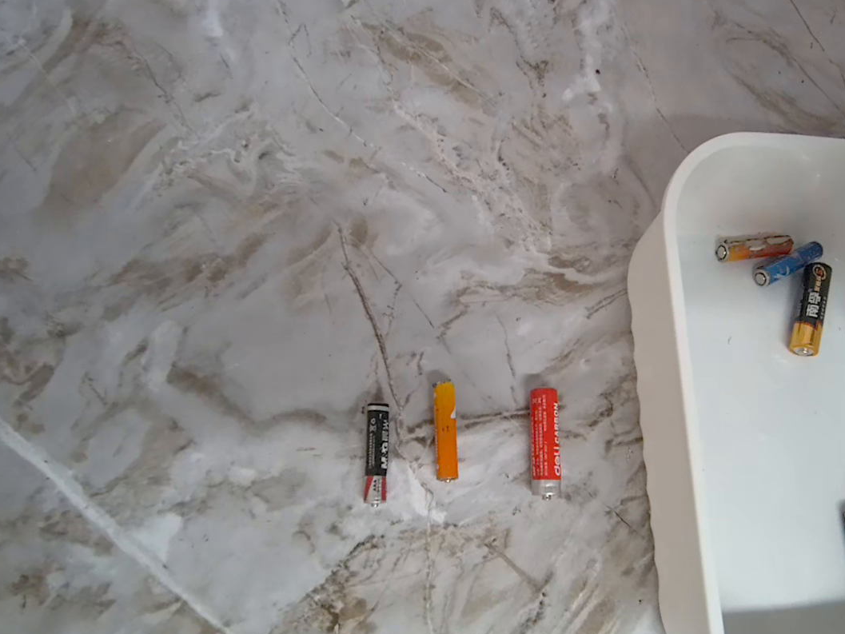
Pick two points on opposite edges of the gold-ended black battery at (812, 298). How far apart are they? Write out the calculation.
Physical size ~ 5.1 cm
Edge pixels: (803, 355), (819, 262)
Size in pixels = sqrt((819 - 803)**2 + (355 - 262)**2) = 94 px
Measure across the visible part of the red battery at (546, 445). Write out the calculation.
Physical size ~ 4.9 cm
Edge pixels: (545, 388), (547, 498)
Size in pixels = sqrt((547 - 545)**2 + (498 - 388)**2) = 110 px
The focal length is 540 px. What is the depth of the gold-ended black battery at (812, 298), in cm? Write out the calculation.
Depth = focal length * physical size / size in pixels = 540 * 5.1 / 94 = 29.3 cm
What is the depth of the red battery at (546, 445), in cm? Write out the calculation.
Depth = focal length * physical size / size in pixels = 540 * 4.9 / 110 = 24.1 cm
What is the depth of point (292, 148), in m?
0.268
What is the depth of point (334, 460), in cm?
24.4
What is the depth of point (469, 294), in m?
0.272
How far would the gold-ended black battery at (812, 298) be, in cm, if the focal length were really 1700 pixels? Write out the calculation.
Depth = focal length * physical size / size in pixels = 1700 * 5.1 / 94 = 92.2 cm
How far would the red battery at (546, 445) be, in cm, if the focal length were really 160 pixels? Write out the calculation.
Depth = focal length * physical size / size in pixels = 160 * 4.9 / 110 = 7.1 cm
